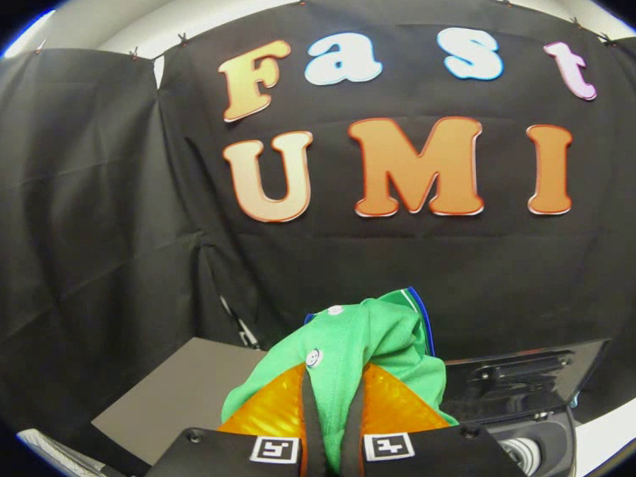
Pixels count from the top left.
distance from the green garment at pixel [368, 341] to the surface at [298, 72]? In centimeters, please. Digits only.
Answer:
98.6
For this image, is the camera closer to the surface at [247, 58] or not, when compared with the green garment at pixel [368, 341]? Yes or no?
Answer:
no
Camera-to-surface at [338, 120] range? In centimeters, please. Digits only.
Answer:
81.2
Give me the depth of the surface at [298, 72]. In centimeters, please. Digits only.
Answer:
80.0
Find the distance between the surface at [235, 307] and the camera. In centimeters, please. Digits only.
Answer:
120.5
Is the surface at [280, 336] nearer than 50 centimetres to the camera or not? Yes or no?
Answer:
no
